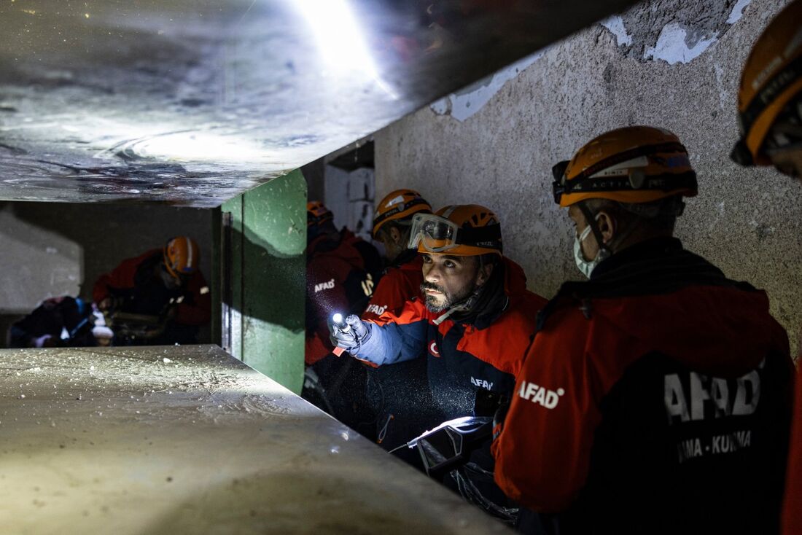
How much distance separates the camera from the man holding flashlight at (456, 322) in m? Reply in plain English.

In camera coordinates, the man holding flashlight at (456, 322) has a depth of 2.43 meters.

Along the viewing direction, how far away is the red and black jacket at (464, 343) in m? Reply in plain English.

Seen from the camera, the red and black jacket at (464, 343) lies at a depth of 2.38 meters.

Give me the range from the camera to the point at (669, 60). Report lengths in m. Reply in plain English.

In this image, the depth of the point at (669, 60) is roughly 2.35 meters.

